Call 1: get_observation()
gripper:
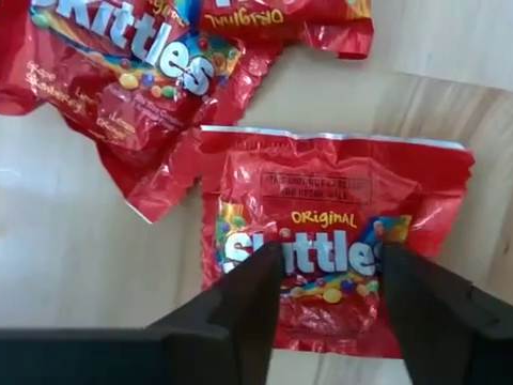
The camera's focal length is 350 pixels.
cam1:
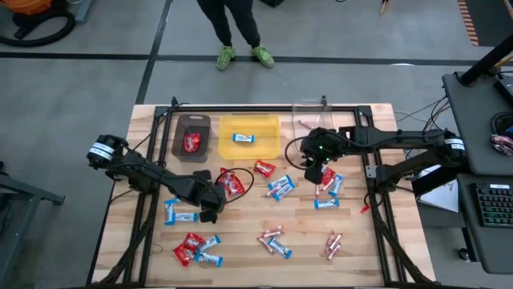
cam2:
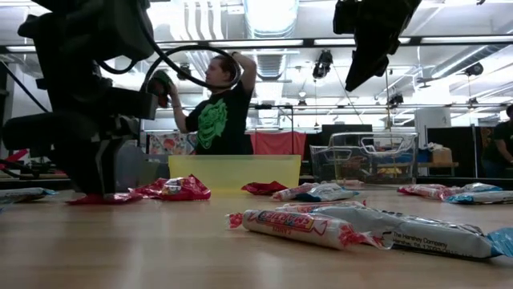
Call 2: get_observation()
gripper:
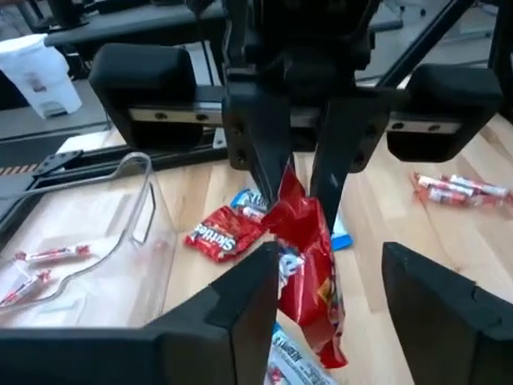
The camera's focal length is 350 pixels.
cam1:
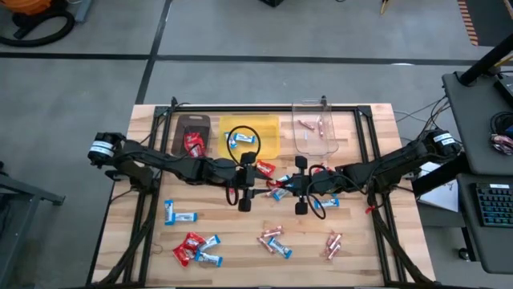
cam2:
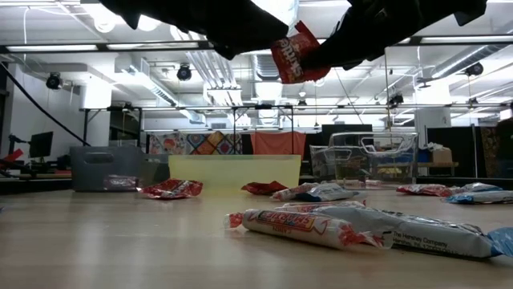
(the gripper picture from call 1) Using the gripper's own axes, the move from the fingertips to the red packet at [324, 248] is 4 mm left, 10 mm up and 14 mm back.
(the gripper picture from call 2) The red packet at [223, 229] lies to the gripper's left.
